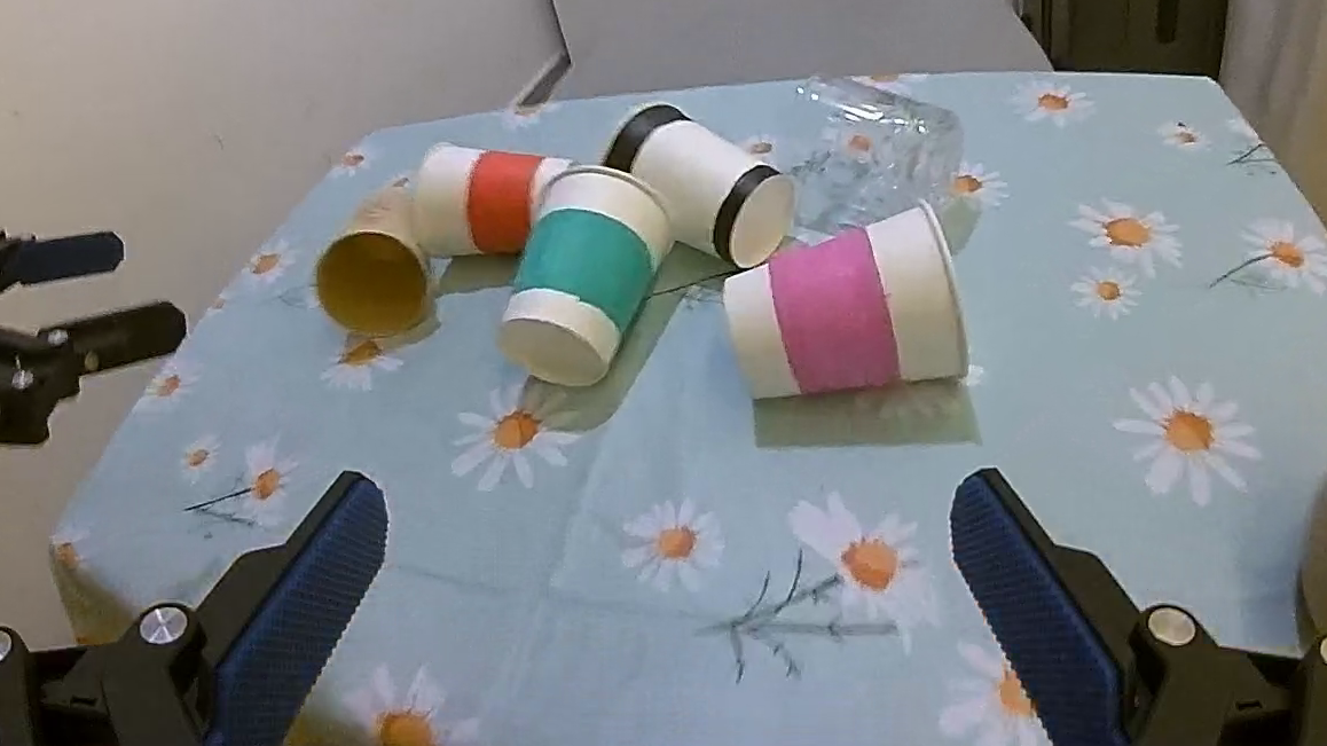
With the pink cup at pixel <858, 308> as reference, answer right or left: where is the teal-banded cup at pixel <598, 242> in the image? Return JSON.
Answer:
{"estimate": "left"}
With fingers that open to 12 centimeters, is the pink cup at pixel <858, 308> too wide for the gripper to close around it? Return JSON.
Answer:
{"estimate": false}
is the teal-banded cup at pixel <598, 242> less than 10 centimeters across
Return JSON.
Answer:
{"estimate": true}
